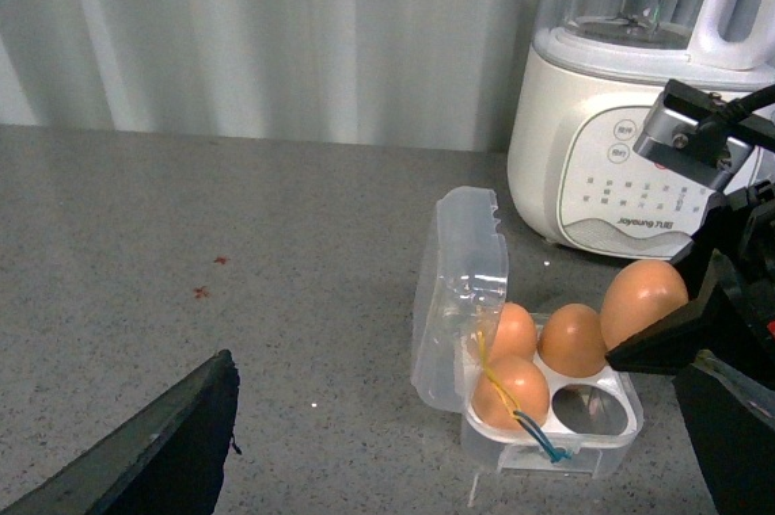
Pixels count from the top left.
The gap from the gripper tips to the held egg is around 0.19 m.
Laterally, the box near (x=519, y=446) lies away from the gripper tips by 0.05 m right.
In this camera frame, the fingers aim at the box once they move down.
Counting only the direction the gripper points, the box is ahead of the jaw tips by 0.12 m.
